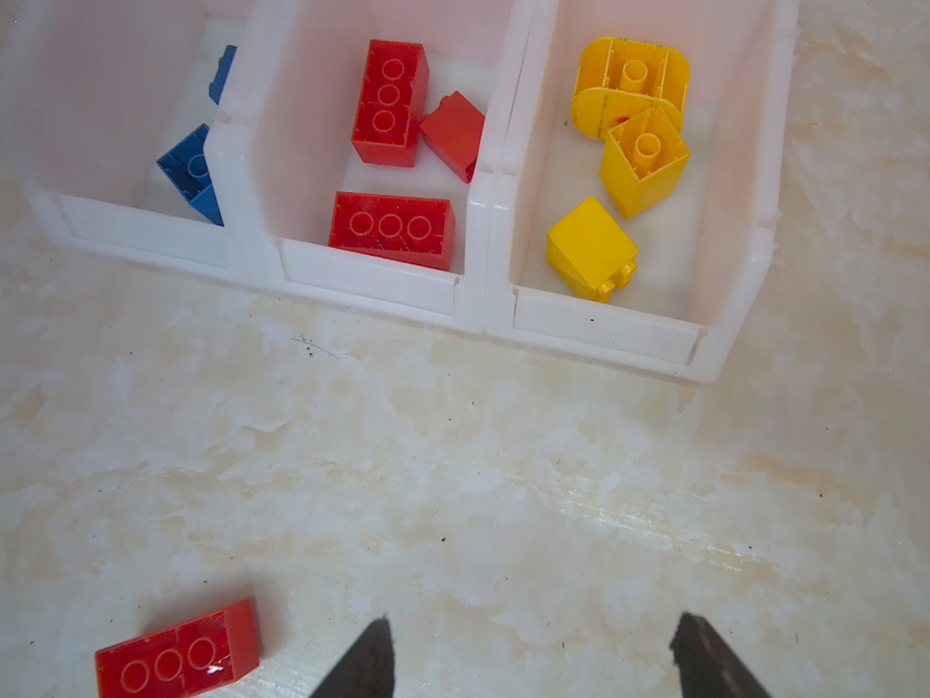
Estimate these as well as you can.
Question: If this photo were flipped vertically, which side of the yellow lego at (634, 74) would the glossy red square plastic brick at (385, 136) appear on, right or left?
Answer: left

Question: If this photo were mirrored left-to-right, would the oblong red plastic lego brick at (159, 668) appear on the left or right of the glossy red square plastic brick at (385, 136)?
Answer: right

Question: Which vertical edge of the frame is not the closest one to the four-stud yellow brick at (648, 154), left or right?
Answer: left

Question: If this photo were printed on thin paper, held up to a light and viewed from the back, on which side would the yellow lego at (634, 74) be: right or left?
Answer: left

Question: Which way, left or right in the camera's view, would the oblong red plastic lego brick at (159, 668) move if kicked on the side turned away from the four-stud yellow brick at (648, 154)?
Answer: right

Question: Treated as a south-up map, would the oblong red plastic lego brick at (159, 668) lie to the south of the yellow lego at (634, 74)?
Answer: no

